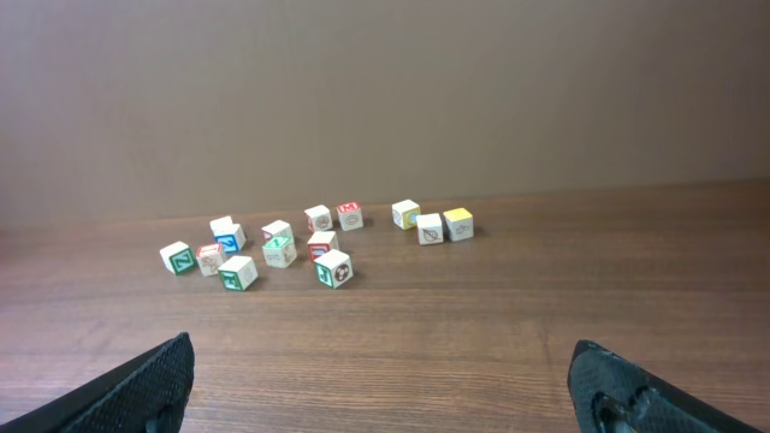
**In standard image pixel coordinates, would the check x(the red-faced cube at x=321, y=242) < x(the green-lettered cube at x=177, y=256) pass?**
No

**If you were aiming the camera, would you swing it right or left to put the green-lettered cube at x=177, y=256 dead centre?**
Left

